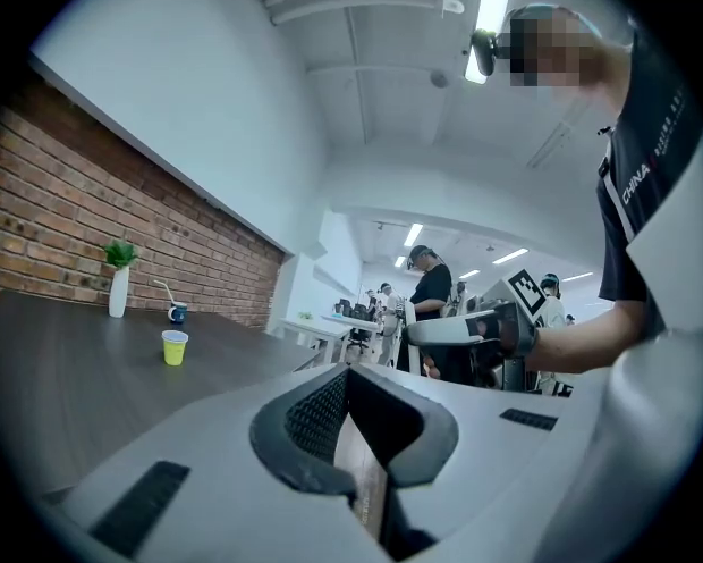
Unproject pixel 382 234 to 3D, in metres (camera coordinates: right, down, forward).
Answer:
(0.784, -1.187, 4.184)

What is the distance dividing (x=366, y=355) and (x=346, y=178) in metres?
3.43

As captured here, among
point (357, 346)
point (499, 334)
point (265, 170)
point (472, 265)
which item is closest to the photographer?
point (499, 334)

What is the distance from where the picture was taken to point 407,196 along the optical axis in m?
1.79

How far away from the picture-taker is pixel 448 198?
172.9cm

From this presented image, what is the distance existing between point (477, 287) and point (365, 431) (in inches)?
225.88

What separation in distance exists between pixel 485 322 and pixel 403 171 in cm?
223.9

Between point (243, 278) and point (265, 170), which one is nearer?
point (265, 170)

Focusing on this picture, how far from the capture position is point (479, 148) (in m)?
1.76

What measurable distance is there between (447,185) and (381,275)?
10.812 ft

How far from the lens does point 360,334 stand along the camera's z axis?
3686 millimetres

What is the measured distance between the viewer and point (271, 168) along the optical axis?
3.667 ft

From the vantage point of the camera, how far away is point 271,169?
3.673 ft

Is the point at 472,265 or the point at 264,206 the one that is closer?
the point at 264,206

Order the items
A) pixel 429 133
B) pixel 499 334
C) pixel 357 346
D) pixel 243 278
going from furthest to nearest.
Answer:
pixel 357 346 → pixel 429 133 → pixel 243 278 → pixel 499 334

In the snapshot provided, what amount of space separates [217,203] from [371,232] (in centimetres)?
369.1

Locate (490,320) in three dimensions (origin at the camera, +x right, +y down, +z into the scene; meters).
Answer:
(0.159, 0.045, 0.163)

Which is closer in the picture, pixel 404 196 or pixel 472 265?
pixel 404 196

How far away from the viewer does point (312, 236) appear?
5.762ft

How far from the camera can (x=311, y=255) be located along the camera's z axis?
2000mm

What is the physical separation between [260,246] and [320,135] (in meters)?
1.53

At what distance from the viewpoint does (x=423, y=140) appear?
1.79m

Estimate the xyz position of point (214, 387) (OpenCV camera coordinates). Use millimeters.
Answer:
(-338, 264, 315)
